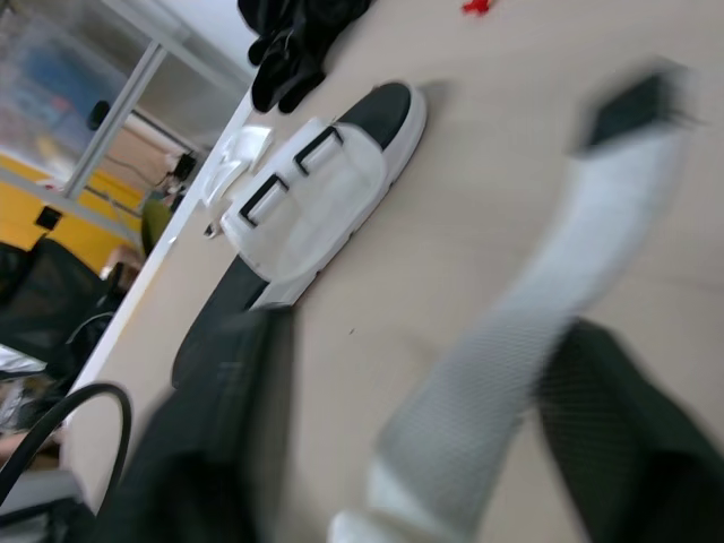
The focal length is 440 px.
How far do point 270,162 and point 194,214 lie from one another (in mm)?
459

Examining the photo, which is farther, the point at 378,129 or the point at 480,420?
the point at 378,129

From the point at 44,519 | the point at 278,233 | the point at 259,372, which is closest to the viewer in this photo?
the point at 259,372

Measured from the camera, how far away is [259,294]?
0.303m

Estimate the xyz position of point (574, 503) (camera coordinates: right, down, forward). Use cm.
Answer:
(3.5, 3.8, 7.2)

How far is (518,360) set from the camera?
76 millimetres

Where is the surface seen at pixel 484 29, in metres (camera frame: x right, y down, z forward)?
(0.089, -0.176, 0.318)

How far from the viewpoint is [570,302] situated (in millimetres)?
83

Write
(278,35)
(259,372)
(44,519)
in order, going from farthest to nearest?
(278,35)
(44,519)
(259,372)

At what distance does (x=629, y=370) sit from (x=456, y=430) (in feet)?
0.097

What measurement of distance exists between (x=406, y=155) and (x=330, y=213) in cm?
6.5

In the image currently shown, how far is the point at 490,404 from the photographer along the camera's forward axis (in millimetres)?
76

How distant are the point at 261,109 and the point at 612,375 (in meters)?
0.548

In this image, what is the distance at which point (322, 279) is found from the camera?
1.034 ft

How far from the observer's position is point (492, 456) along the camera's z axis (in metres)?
0.075

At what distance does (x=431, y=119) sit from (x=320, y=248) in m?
0.120

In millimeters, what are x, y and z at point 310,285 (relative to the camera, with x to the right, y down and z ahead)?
(-37, 9, 323)

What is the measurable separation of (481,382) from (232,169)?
0.506m

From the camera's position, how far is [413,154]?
0.308m

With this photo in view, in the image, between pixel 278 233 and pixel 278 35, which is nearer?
pixel 278 233

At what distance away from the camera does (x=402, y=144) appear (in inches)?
11.77

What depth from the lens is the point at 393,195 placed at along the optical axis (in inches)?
11.87

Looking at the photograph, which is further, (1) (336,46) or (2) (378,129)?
(1) (336,46)
